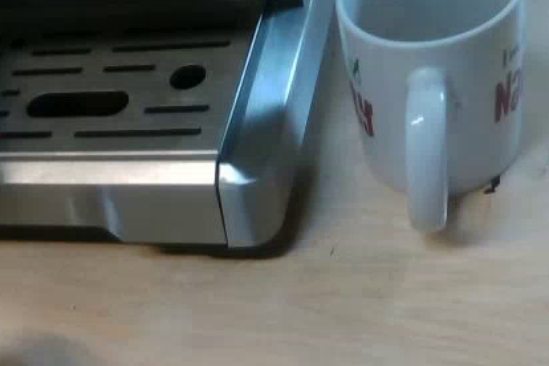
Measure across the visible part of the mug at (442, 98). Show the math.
Physical span ≈ 7.9 cm
Edges: (352, 98), (523, 98)
Span in the image = 523 − 352 = 171 px
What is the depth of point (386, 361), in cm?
35.8
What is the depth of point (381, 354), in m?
0.361
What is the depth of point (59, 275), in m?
0.427
